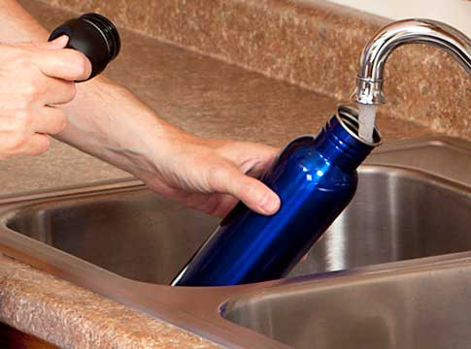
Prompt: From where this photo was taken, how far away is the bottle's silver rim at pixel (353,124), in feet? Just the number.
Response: 5.8

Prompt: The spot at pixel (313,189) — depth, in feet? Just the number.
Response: 5.8

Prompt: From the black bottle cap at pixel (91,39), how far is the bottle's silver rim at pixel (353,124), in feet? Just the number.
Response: 0.8

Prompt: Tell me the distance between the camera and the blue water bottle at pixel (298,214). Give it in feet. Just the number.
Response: 5.9

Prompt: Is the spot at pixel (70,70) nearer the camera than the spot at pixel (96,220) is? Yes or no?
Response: yes

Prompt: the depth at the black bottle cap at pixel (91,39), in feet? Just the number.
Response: 5.7

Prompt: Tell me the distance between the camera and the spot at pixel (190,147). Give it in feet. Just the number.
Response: 6.3

